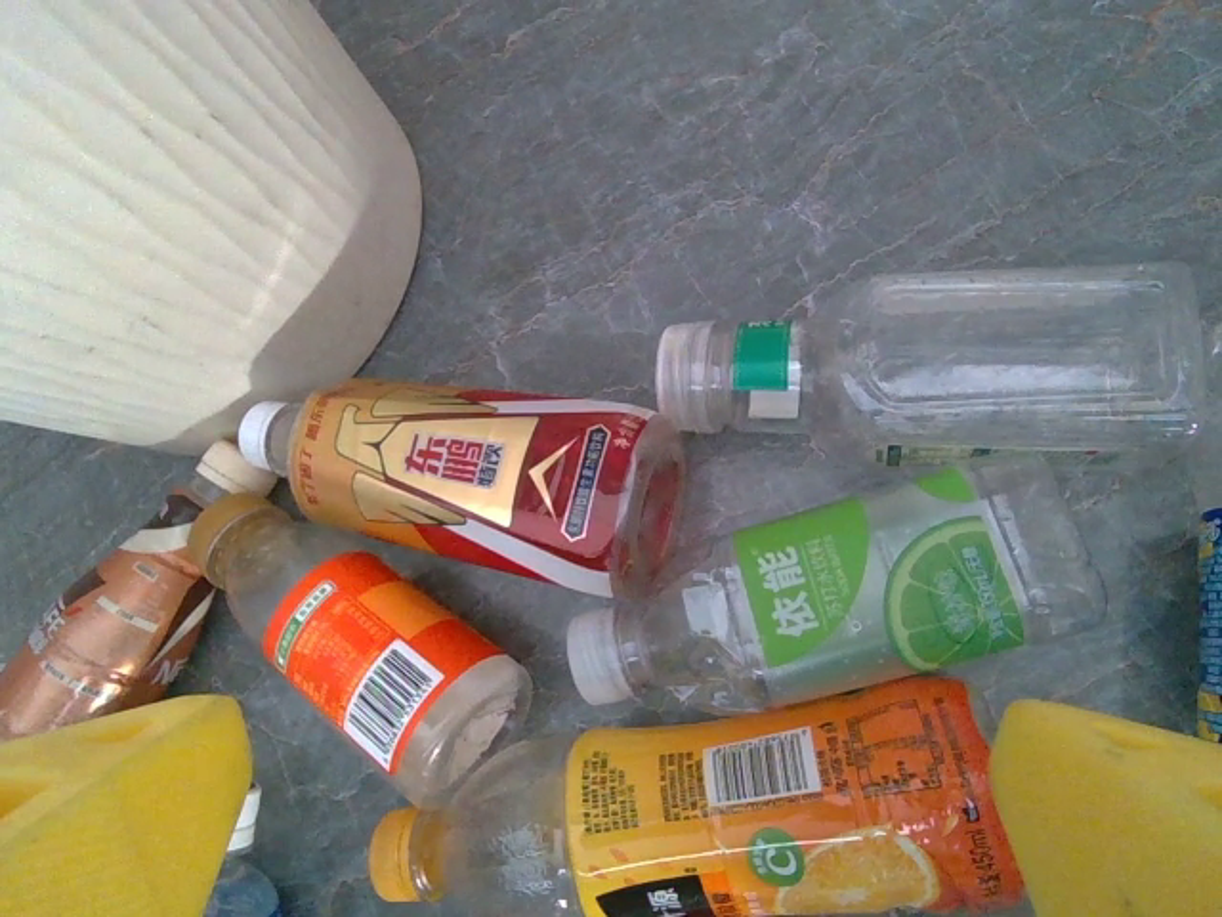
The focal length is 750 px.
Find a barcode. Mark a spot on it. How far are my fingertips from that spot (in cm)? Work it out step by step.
Where the fingertips would meet: at (621, 733), depth ≈ 9.3 cm
Barcode: at (774, 765), depth ≈ 21.5 cm
Ahead = object depth - fingertip depth = 21.5 - 9.3 = 12.2 cm
Right of the fingertips ≈ 4.5 cm
Down from the fingertips ≈ 5.5 cm
Straight-line distance = √(ahead² + right² + down²) = √(12.2² + 4.5² + 5.5²) = 14.1 cm
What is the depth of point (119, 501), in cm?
38.4
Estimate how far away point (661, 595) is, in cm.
24.3
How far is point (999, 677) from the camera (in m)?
0.252
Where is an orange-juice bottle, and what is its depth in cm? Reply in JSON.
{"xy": [426, 696], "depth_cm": 24.1}
